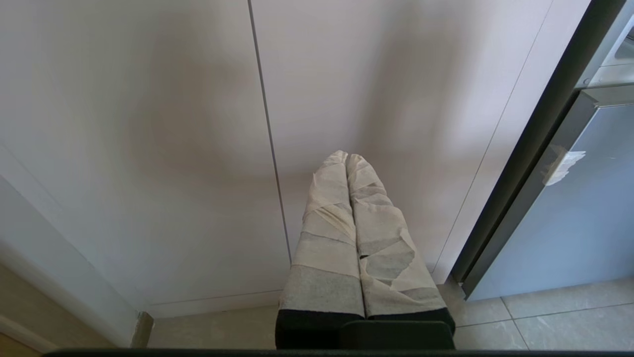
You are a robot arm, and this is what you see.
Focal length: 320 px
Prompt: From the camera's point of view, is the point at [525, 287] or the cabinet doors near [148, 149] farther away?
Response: I think the point at [525, 287].

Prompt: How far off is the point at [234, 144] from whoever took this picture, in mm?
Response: Roughly 612 millimeters from the viewpoint.

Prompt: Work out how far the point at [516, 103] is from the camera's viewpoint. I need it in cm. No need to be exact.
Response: It's about 63 centimeters away.

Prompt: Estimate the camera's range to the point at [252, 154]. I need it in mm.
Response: Around 636 millimeters.

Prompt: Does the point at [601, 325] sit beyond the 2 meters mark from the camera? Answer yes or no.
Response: no

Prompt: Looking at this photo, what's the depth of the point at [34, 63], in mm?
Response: 463 millimeters or so.

